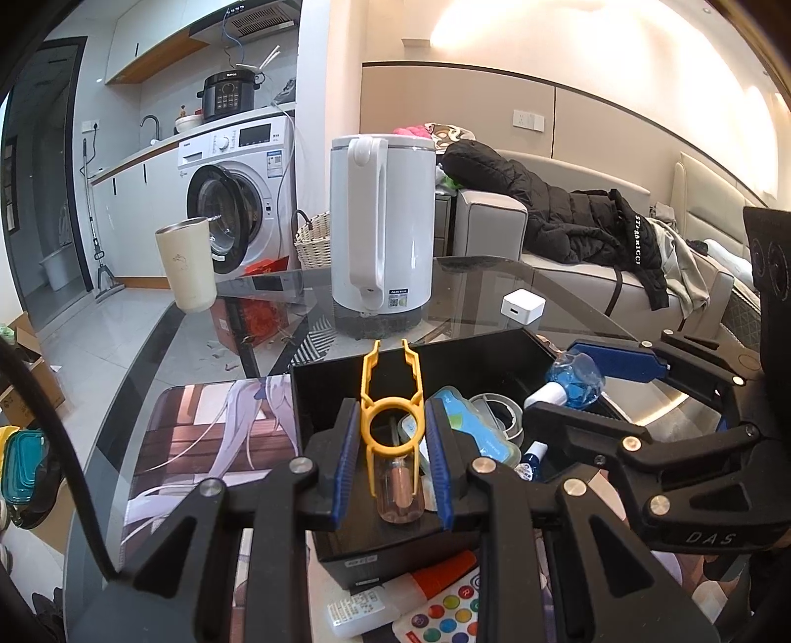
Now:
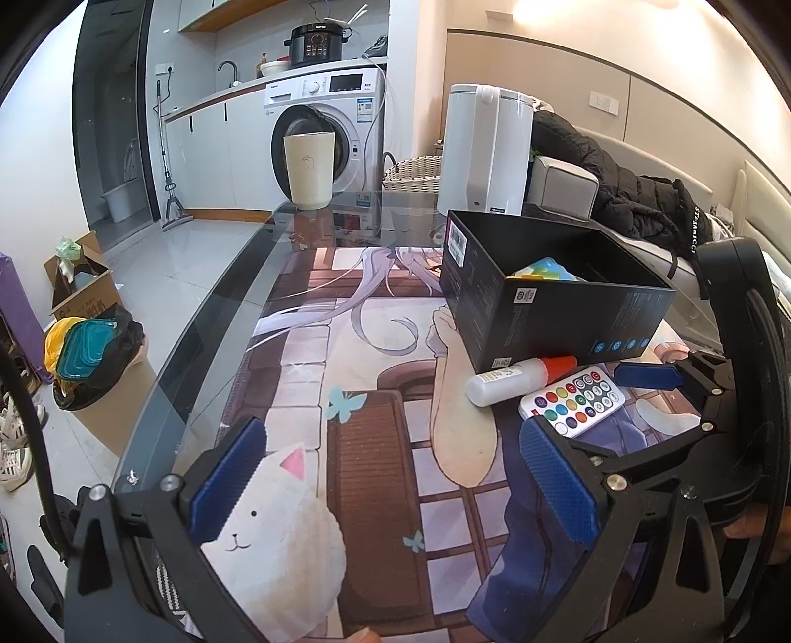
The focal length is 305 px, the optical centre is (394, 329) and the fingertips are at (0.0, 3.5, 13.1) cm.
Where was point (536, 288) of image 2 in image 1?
[375, 554]
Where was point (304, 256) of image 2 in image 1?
[171, 402]
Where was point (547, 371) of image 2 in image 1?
[421, 590]
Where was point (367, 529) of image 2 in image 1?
out of view
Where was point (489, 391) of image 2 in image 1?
[345, 631]
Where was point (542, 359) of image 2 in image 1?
[415, 575]
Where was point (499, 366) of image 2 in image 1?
[365, 586]
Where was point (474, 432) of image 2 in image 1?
out of view
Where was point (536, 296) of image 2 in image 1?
[380, 555]
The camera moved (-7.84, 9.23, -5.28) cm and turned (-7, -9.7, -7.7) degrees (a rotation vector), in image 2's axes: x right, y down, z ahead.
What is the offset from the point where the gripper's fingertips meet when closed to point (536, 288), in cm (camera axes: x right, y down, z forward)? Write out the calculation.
In image 1: (375, 554)
Lens distortion: too large to triangulate
Depth by eye ≈ 15.2 cm
Right of the camera ≈ 7.7 cm
Down from the camera ≈ -2.2 cm
Offset = (right, down, depth) - fingertips = (7.7, -2.2, 15.2) - (0.0, 3.5, 13.1) = (7.7, -5.7, 2.1) cm
Between the fingers? no
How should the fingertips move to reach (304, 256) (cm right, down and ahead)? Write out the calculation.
In image 1: (171, 402)
Lens distortion: too large to triangulate
Depth by eye ≈ 31.9 cm
Right of the camera ≈ -9.9 cm
Down from the camera ≈ -8.0 cm
Offset = (right, down, depth) - fingertips = (-9.9, -8.0, 31.9) - (0.0, 3.5, 13.1) = (-9.9, -11.5, 18.8) cm
Between the fingers? no
